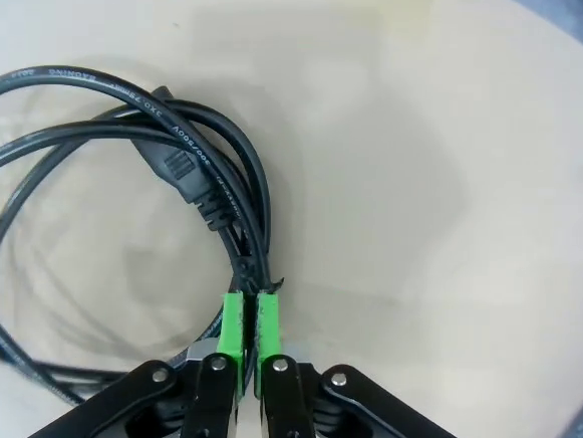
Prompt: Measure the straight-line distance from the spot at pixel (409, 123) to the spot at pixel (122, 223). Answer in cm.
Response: 13.5 cm

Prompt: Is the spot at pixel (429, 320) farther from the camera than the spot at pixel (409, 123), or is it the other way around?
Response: It's the spot at pixel (429, 320).

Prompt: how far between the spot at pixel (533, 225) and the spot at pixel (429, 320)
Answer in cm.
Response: The distance is about 7.1 cm.

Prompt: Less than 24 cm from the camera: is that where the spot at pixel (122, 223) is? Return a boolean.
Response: True

